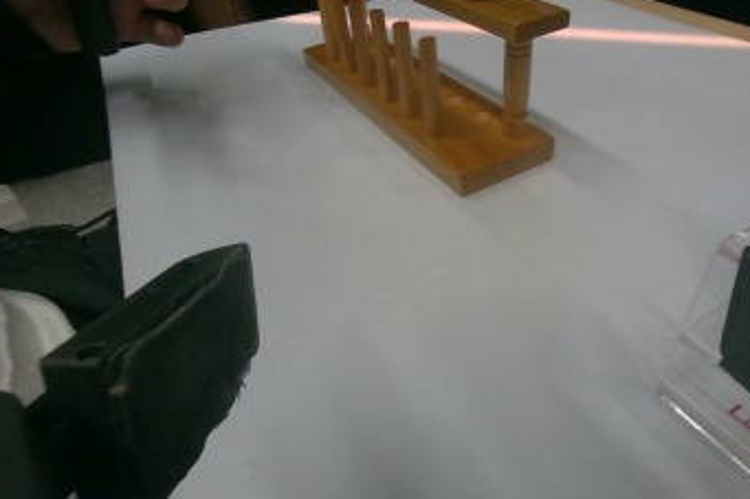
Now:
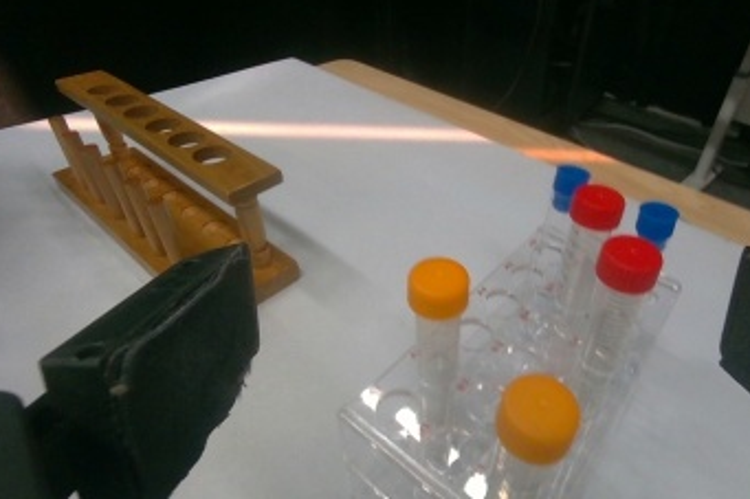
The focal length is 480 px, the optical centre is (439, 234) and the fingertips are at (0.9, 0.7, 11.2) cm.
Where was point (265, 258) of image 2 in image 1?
[522, 126]
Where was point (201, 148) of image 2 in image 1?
out of view
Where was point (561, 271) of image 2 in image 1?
out of view
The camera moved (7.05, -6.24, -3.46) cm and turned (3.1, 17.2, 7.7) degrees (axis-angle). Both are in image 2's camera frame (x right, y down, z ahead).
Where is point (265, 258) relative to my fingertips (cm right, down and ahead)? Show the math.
Match in image 1: (522, 126)
Lens distortion: small
With the camera's turn undone = (522, 126) rotated by (-3.1, -17.2, -7.7) degrees = (364, 153)
Disparity in y = 153 - 258 = -105 px
Pixels from centre = 153 - 234 = -81 px
Depth = (focal length * move down - pixels from centre * move ahead) / disparity = (480 * (-6.24) - (-81) * (-3.46)) / (-105) = (-2995.2 - 280.26) / (-105) = -3275.46 / (-105) = 31.2 cm
Right of the camera = (x - centre x) * depth / focal length = (265 - 439) * 31.2 / 480 = -11.3 cm
Down from the camera = (y - centre y) * depth / focal length = (258 - 234) * 31.2 / 480 = 1.6 cm
Offset = (right, down, depth) - fingertips = (-11.3, 1.6, 31.2) - (0.9, 0.7, 11.2) = (-12.2, 0.9, 20.0) cm
Would closing now pinch that exact spot? no
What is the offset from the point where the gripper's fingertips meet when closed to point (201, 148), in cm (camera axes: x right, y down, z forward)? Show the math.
Match in image 1: out of view, so can't triangulate
Depth by eye ~ 29.5 cm
Right of the camera = (x - centre x) * depth / focal length = (201 - 439) * 29.5 / 480 = -14.6 cm
Down from the camera = (y - centre y) * depth / focal length = (148 - 234) * 29.5 / 480 = -5.3 cm
Offset = (right, down, depth) - fingertips = (-14.6, -5.3, 29.5) - (0.9, 0.7, 11.2) = (-15.5, -6.0, 18.3) cm
Would closing now pinch that exact spot? no
